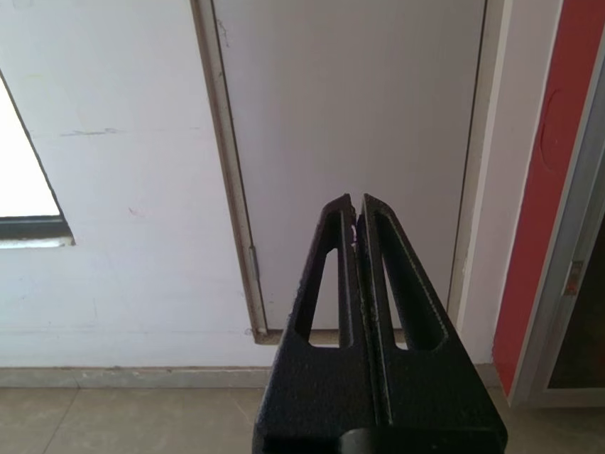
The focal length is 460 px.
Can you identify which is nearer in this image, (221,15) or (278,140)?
(221,15)

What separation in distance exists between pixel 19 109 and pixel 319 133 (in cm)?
64.6

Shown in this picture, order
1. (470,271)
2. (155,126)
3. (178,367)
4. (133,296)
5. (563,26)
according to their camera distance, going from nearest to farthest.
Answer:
(563,26) → (155,126) → (470,271) → (133,296) → (178,367)

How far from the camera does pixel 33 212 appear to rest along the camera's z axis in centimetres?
124.1

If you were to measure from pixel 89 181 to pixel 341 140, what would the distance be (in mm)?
594

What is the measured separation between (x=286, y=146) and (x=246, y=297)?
45.4 centimetres

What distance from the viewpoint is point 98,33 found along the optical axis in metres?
0.89

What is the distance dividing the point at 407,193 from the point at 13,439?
4.533ft

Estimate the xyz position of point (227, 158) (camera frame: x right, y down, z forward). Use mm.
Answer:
(-170, -158, 1051)

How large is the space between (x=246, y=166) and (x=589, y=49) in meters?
0.70

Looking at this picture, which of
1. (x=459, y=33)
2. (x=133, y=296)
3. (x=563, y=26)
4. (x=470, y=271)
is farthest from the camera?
(x=133, y=296)

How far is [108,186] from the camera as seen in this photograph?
3.549 feet

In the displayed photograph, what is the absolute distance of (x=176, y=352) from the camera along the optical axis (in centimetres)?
140.1

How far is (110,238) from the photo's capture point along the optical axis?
116.9 cm

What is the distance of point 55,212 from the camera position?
4.043ft

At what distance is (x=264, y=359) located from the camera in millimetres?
1378

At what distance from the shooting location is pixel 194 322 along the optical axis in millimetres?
1323

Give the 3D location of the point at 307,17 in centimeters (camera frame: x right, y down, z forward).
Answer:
(1.1, -40.0, 87.2)

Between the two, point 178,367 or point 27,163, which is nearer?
point 27,163

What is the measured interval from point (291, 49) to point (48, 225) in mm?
809

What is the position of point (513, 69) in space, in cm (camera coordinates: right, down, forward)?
(40.2, -30.0, 85.7)

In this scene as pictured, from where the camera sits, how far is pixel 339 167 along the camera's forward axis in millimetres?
1043

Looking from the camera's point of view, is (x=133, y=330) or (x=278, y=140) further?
(x=133, y=330)
